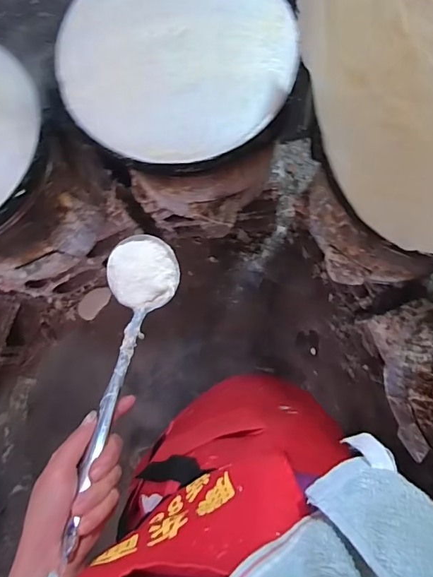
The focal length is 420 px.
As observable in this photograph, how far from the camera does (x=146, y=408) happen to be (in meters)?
1.481

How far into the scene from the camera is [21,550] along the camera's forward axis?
0.414 meters

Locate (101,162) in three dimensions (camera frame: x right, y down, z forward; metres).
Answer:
(-0.304, -0.340, 1.117)

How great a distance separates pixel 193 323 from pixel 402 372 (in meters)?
0.841

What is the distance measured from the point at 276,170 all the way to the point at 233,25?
45.0 cm

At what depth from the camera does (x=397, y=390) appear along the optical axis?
907 millimetres

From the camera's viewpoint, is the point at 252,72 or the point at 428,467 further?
the point at 428,467

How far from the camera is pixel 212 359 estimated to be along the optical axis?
1566 mm

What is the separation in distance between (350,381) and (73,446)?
1250 millimetres

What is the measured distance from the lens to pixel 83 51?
67.4 centimetres

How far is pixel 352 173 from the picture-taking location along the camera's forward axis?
57.3cm

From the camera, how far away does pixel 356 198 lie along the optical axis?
1.907 feet

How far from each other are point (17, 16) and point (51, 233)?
0.439m

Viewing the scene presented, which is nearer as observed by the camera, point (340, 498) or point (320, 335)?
point (340, 498)

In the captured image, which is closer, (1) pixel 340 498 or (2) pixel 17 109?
(1) pixel 340 498

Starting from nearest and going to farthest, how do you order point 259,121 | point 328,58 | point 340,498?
point 340,498 < point 328,58 < point 259,121

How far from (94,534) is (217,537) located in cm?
16.5

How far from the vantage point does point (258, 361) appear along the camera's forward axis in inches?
60.13

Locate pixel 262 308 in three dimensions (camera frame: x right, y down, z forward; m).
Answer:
(0.171, 0.067, 1.554)

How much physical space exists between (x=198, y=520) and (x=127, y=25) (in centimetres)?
71.3

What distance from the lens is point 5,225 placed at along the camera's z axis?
710 mm

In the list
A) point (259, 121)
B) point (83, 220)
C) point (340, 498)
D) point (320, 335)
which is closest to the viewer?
point (340, 498)

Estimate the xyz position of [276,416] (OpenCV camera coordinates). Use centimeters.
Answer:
(9.3, 19.2, 66.3)
